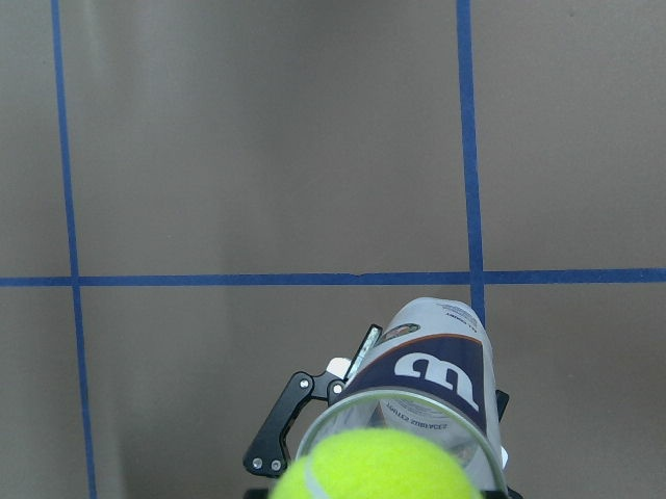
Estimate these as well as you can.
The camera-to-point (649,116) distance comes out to 33 cm.
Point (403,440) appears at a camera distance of 13 cm.
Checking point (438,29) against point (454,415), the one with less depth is point (454,415).
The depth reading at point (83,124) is 48 cm.
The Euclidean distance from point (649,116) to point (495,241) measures 13 cm.
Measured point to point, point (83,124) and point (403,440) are 48 cm apart.
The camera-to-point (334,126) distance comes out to 40 cm.
